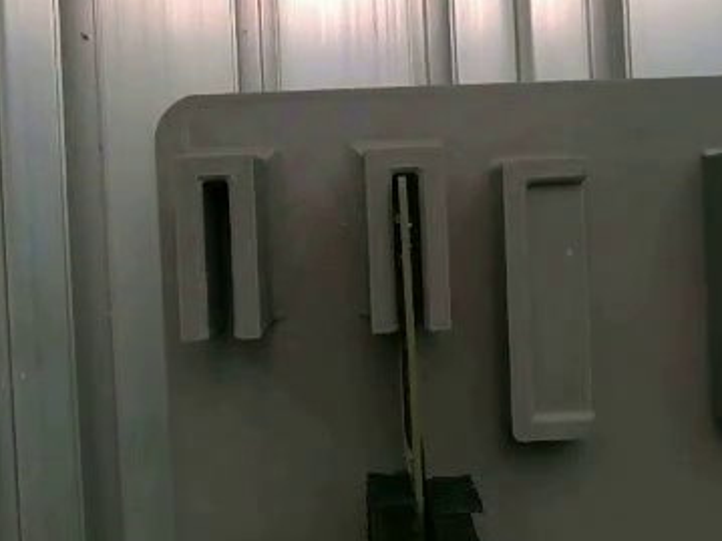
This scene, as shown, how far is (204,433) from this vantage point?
17.6 centimetres

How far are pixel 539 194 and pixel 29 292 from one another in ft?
0.377

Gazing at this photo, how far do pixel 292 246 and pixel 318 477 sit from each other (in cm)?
5.1

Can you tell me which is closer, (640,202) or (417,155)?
(417,155)

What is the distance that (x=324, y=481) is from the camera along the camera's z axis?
17.7 centimetres

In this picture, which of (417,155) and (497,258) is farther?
(497,258)

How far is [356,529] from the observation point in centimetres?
17.8

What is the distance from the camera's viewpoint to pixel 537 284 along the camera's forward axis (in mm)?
166

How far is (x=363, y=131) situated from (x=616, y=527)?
103 mm

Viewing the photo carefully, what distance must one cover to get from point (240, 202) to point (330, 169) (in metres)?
0.029

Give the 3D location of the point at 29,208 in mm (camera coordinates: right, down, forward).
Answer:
(-75, -14, 179)

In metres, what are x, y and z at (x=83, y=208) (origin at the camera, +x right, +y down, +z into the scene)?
(-0.063, -0.014, 0.180)

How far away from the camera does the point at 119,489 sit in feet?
0.606

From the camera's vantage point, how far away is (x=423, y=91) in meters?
0.171

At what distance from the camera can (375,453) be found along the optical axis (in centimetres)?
17.7

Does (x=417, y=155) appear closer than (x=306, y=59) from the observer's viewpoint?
Yes

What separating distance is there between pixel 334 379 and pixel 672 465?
0.077 m

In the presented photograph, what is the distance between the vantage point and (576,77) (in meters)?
0.177

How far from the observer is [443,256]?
15.1 cm

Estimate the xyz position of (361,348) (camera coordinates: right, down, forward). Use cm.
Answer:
(0.0, 1.7, 17.4)

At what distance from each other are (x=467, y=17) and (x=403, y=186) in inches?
2.06
